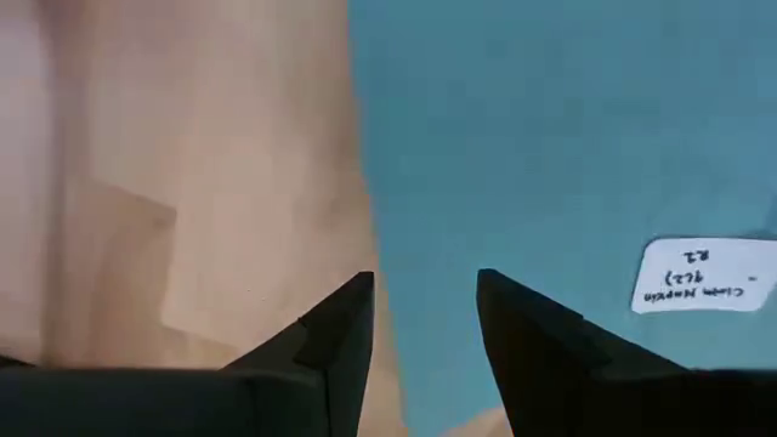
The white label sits 122 mm from the gripper's fingertips.
